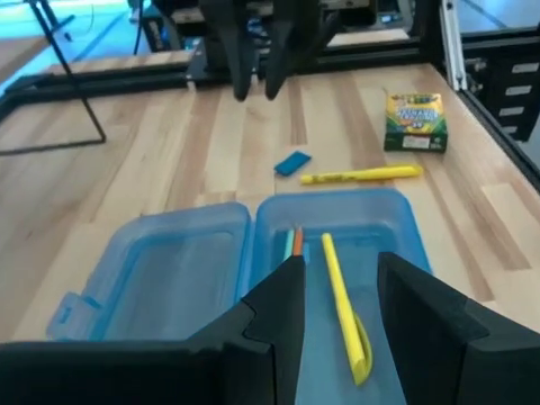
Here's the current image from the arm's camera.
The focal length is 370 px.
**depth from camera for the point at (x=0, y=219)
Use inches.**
17 in

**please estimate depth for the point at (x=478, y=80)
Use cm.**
65 cm

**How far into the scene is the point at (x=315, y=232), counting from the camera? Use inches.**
14 in

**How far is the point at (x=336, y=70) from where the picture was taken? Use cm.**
63 cm

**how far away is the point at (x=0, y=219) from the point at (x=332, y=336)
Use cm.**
40 cm

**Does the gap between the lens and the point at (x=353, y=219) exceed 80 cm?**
no

